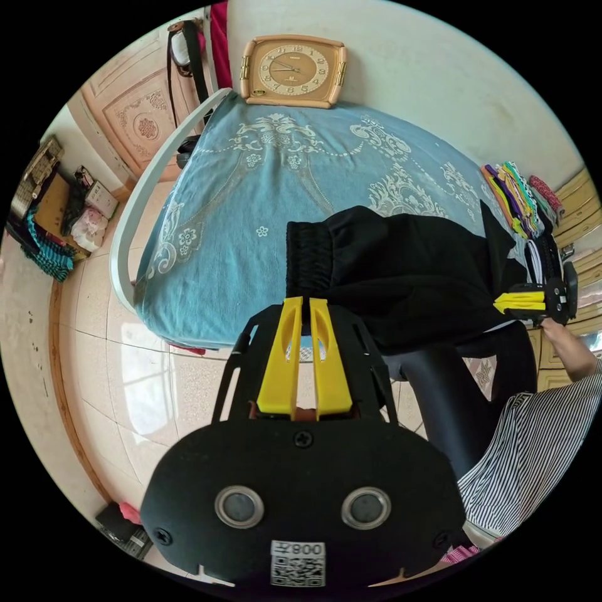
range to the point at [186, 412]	805 mm
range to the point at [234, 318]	316 mm
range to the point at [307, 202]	380 mm
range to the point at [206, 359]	870 mm
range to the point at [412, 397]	975 mm
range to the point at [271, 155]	389 mm
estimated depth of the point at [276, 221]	360 mm
